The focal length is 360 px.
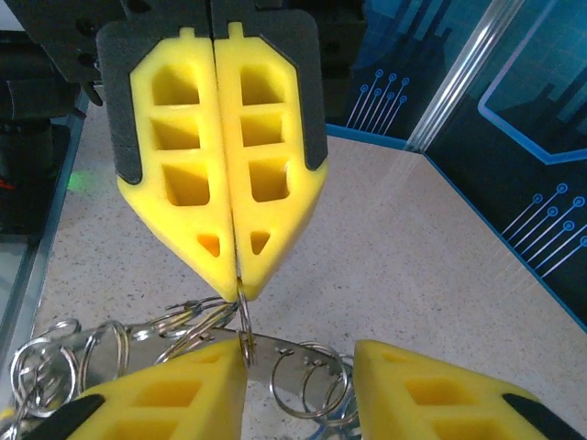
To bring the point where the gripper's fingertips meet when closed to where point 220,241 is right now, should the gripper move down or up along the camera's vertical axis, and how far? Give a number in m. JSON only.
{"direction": "up", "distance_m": 0.030}

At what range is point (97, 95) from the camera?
0.134 meters

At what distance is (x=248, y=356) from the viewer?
0.294ft

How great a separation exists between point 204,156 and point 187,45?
0.088ft

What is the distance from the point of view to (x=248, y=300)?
3.58 inches

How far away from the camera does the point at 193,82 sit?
87mm

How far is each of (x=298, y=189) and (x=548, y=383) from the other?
19.73 inches

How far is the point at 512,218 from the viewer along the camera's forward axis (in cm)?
70.0

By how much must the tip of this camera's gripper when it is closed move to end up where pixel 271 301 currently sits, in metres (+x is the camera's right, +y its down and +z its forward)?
(-0.026, 0.046, 0.283)

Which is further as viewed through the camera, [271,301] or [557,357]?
[557,357]

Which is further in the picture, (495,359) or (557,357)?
(557,357)

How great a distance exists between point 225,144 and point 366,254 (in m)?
0.429

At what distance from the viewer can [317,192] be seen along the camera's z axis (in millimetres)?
90

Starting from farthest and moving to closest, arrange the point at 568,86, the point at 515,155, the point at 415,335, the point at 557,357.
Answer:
the point at 515,155
the point at 568,86
the point at 557,357
the point at 415,335

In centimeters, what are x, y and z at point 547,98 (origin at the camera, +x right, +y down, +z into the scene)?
(46.7, -23.2, 65.8)

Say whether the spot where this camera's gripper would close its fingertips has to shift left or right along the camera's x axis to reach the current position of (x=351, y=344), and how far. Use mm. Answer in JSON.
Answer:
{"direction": "right", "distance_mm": 58}

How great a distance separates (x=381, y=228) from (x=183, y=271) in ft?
1.030

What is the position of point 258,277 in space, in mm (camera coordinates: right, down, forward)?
(-9, 13, 88)

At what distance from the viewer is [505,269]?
600mm

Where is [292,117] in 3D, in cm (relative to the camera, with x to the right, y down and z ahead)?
(-0.1, -2.6, 8.8)

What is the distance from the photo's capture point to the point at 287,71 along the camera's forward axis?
0.288ft

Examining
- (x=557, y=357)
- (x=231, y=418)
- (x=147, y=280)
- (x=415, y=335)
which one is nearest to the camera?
(x=231, y=418)

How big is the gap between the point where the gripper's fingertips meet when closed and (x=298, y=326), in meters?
0.280

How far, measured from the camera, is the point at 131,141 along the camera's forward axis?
82mm

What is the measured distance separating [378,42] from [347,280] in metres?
0.535

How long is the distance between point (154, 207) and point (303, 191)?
35 mm

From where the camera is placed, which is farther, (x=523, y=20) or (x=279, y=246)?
(x=523, y=20)
